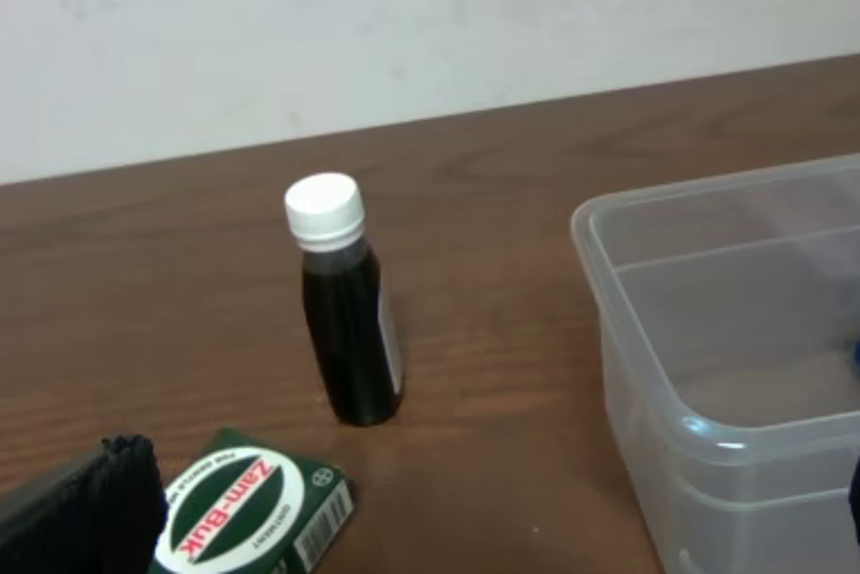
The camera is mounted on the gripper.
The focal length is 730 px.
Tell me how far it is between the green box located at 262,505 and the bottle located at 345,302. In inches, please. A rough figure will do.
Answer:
3 in
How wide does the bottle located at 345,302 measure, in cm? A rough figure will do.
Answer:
3 cm
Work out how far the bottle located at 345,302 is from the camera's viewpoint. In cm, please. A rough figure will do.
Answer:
30 cm
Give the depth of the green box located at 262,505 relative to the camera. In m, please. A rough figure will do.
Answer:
0.27 m
